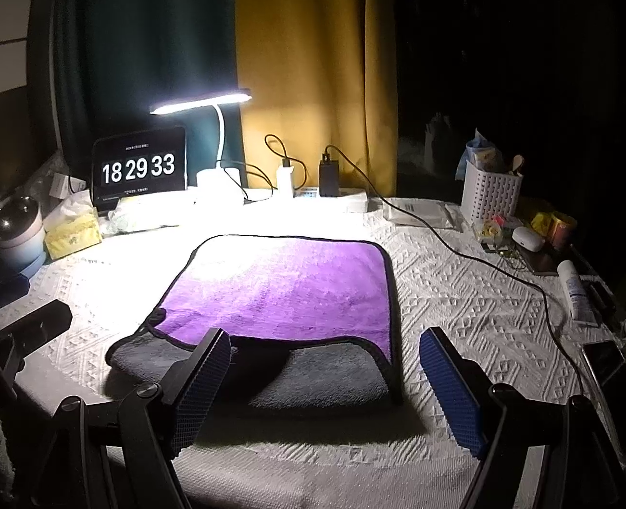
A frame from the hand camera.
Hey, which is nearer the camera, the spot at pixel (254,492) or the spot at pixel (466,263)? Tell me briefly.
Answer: The spot at pixel (254,492), it seems.
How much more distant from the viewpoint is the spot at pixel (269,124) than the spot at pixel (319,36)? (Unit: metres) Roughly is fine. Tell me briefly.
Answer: Roughly 0.14 metres.
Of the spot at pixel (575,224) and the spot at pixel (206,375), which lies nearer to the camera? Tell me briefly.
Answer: Pretty sure it's the spot at pixel (206,375).
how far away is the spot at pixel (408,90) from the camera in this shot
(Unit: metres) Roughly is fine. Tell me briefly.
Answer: Approximately 0.50 metres.
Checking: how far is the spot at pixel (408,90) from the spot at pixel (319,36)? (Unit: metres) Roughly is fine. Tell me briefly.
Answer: Looks like 0.21 metres.
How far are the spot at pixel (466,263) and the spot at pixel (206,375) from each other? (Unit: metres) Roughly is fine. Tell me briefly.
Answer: approx 0.42 metres
